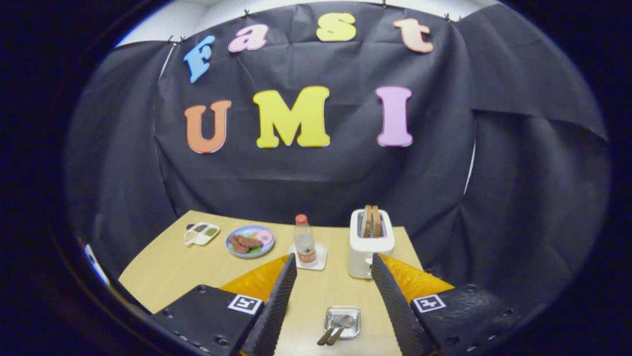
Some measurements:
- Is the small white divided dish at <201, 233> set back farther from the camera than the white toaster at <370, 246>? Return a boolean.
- true
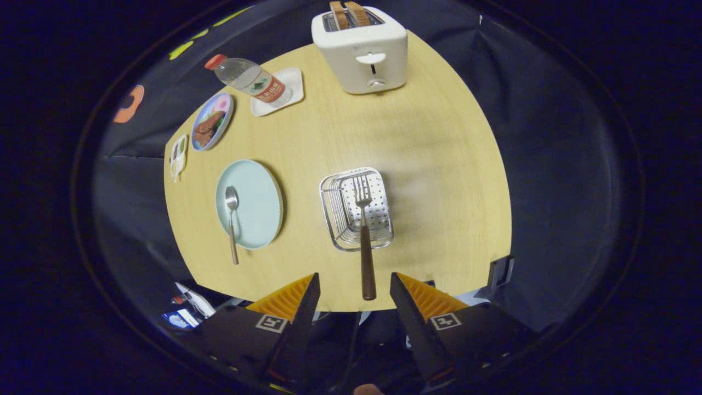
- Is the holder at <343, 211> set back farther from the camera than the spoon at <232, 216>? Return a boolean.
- false
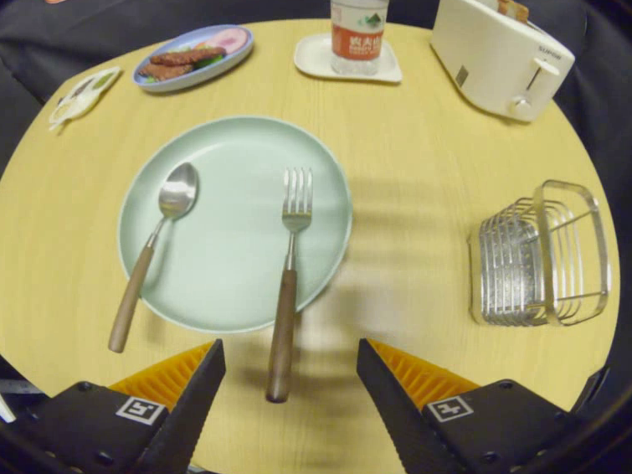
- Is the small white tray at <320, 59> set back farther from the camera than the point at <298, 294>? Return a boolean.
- true
